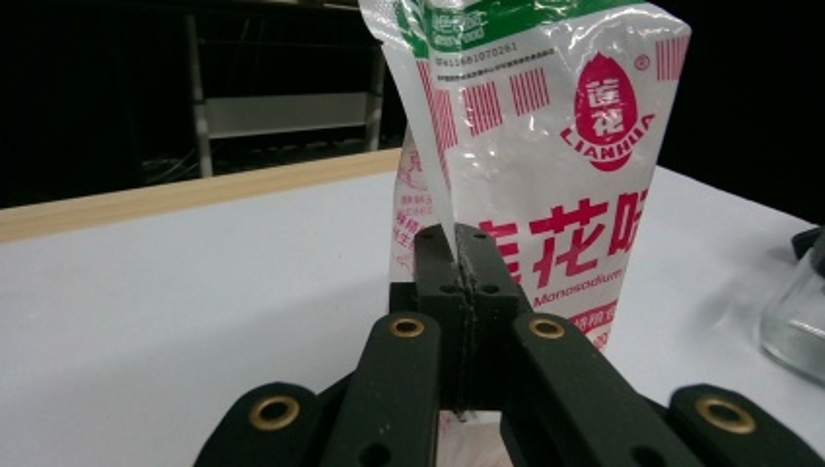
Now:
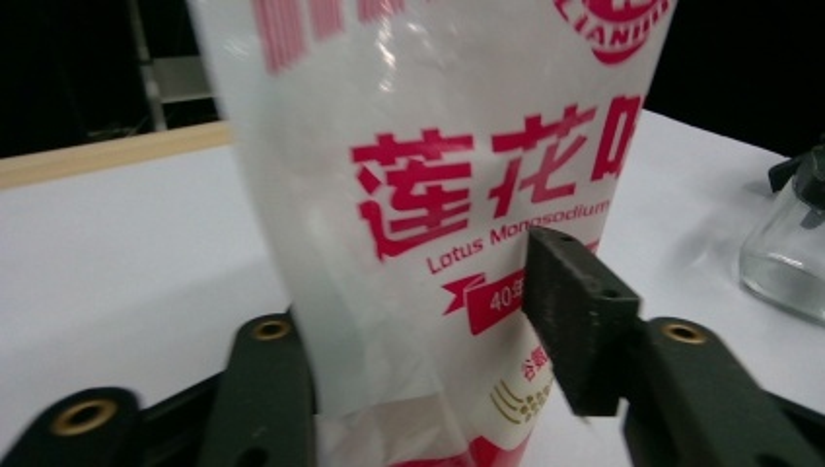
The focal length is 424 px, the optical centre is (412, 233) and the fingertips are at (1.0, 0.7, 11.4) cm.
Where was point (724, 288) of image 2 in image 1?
[744, 352]
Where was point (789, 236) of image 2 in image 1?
[808, 304]
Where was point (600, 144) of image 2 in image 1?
[613, 229]
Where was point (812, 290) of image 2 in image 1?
out of view
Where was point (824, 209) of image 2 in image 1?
out of view
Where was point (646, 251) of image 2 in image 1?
[668, 312]
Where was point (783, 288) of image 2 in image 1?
[803, 356]
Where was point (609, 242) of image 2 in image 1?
[632, 301]
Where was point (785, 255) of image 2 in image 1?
[806, 323]
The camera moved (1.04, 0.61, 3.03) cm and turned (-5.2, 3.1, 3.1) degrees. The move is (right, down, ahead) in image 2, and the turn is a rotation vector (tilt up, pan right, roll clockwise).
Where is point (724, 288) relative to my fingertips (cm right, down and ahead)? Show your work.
Match in image 1: (744, 352)
Lens distortion: small
With the camera's turn undone = (744, 352) rotated by (5.2, -3.1, -3.1) degrees = (707, 291)
Disparity in x = 707 - 724 = -17 px
Pixels from centre = 707 - 412 = 295 px
Depth = (focal length × move right - pixels from centre × move ahead) / disparity = (424 × 1.04 - 295 × 3.03) / (-17) = (440.96 - 893.85) / (-17) = -452.89 / (-17) = 26.6 cm
Right of the camera ≈ 19.8 cm
Down from the camera ≈ 3.5 cm
From the fingertips = (right, down, depth) - fingertips = (19.8, 3.5, 26.6) - (1.0, 0.7, 11.4) = (18.8, 2.8, 15.2) cm
Would the fingertips close on that exact spot? no
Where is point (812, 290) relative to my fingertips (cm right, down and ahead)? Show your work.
Match in image 1: out of view, so can't triangulate
Estimated depth ≈ 25.0 cm
Right of the camera ≈ 23.8 cm
Down from the camera ≈ 3.4 cm
From the fingertips = (right, down, depth) - fingertips = (23.8, 3.4, 25.0) - (1.0, 0.7, 11.4) = (22.8, 2.7, 13.6) cm
Would the fingertips close on that exact spot? no
